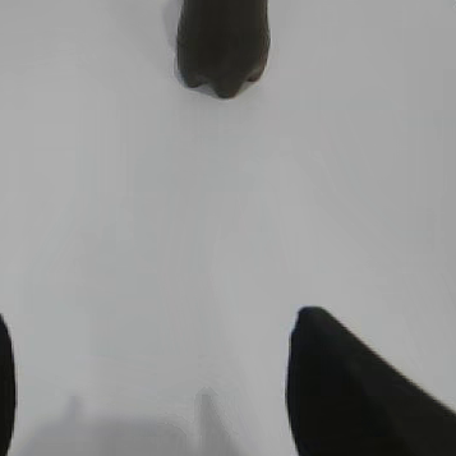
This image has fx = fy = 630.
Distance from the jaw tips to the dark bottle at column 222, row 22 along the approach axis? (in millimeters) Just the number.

276

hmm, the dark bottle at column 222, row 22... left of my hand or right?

right

